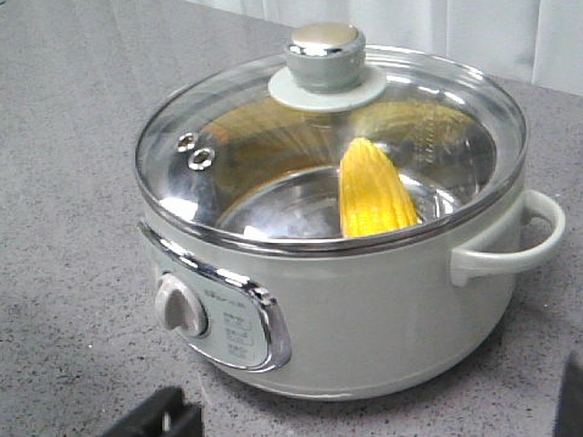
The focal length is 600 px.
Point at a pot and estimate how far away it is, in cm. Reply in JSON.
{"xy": [306, 311], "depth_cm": 30.9}
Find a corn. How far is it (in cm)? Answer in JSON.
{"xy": [376, 204], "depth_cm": 38.8}
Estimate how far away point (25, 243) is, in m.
0.529
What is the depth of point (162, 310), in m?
0.334
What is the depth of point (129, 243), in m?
0.523
